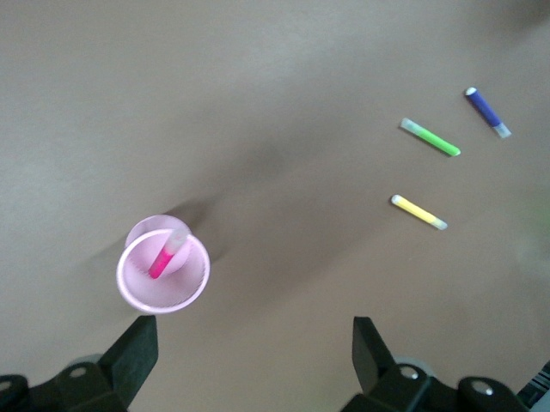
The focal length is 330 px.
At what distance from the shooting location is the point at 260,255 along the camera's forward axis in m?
0.483

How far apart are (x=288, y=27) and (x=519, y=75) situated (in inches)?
18.45

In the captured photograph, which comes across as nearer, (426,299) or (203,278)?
(203,278)

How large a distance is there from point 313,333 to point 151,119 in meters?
0.400

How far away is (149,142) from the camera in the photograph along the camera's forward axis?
404 millimetres

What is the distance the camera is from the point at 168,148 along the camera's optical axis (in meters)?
0.413

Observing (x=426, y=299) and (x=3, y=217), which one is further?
(x=426, y=299)

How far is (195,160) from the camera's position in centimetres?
42.7

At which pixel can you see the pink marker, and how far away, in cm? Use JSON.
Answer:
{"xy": [164, 256], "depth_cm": 35.4}

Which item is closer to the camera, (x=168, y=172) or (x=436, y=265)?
(x=168, y=172)

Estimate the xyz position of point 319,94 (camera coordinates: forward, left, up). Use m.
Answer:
(0.475, -0.060, 0.164)

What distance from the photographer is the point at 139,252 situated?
0.417m

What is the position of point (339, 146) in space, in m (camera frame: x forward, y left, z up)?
(0.500, -0.093, 0.095)

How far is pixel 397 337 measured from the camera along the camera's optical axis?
0.612 metres

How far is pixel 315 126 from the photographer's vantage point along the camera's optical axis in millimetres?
481

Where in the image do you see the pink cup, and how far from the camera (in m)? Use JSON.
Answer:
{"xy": [205, 275], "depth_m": 0.357}

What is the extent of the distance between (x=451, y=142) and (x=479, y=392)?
57.3cm

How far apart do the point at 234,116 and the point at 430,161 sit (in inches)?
13.73

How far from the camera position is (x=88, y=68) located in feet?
1.206
